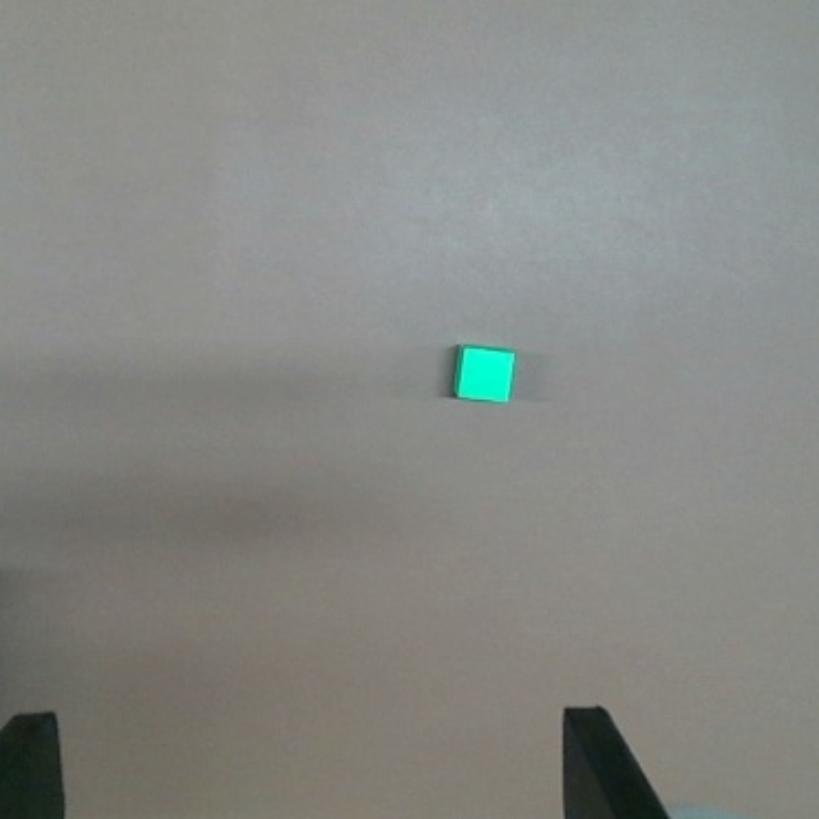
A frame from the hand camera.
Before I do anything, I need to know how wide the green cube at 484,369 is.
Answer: A grasp on the green cube at 484,369 requires a jaw opening of about 3.8cm.
